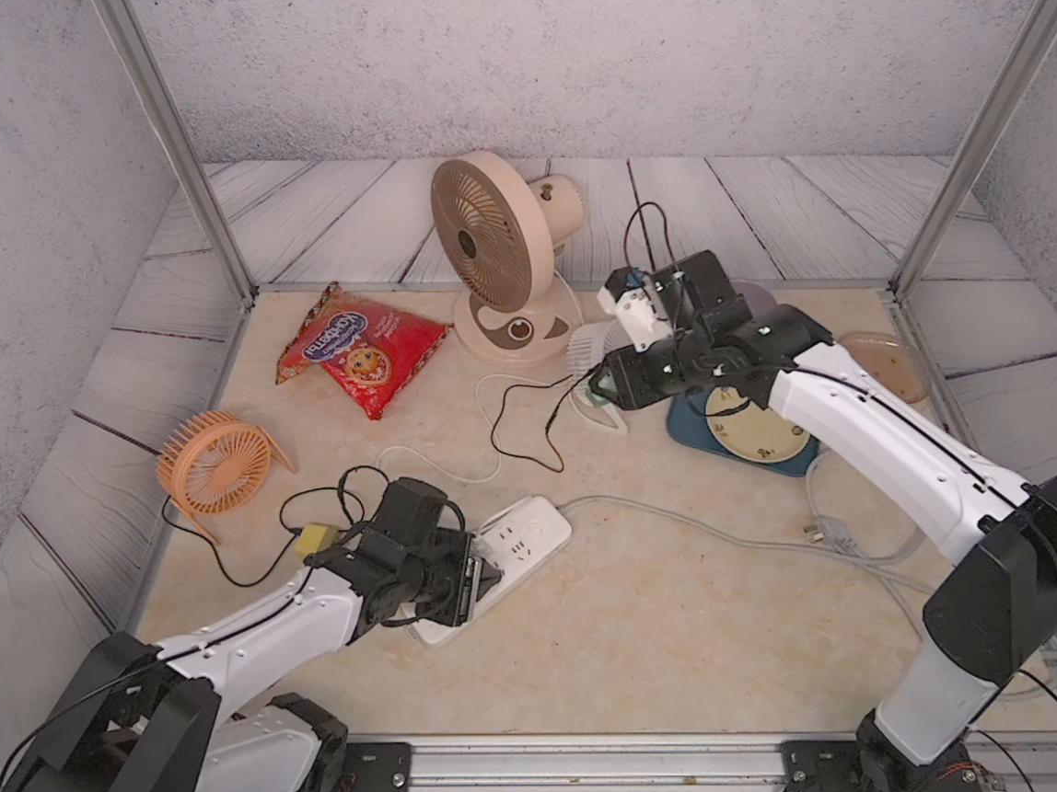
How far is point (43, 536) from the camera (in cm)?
76.4
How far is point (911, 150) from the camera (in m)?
1.070
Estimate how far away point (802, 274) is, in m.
1.264
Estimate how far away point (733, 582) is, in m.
0.896
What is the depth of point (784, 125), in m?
1.042
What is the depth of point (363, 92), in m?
0.996
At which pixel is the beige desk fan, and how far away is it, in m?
(502, 231), 0.926 m
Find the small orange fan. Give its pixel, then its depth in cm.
(213, 464), 89.5 cm
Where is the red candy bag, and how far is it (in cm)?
(373, 350), 106.3 cm
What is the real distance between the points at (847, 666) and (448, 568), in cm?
49.3
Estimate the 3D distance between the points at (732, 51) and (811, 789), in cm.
89.7
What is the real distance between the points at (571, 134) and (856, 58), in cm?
40.9
